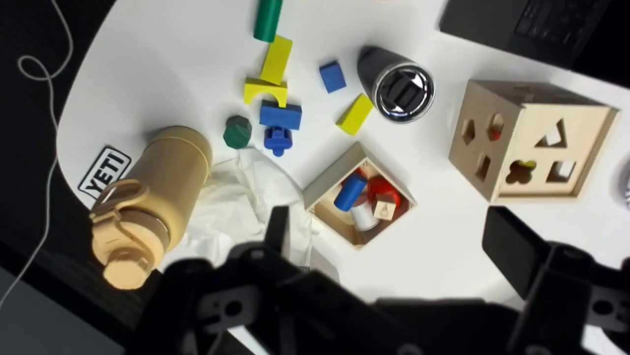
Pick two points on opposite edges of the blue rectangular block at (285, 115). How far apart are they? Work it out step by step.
Actual size ≈ 6.0 cm
Opposite edges: (260, 112), (301, 118)
Apparent size = √((301 − 260)² + (118 − 112)²) = 41 px
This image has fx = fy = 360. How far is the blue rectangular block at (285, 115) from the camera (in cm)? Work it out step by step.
Depth = focal length × actual size ÷ apparent size = 360 × 6.0 ÷ 41 = 52.7 cm
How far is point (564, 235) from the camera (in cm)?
74.5
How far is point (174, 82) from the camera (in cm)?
51.8
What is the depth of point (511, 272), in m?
0.14
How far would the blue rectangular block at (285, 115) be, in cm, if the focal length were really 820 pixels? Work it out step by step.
Depth = focal length × actual size ÷ apparent size = 820 × 6.0 ÷ 41 = 120.0 cm
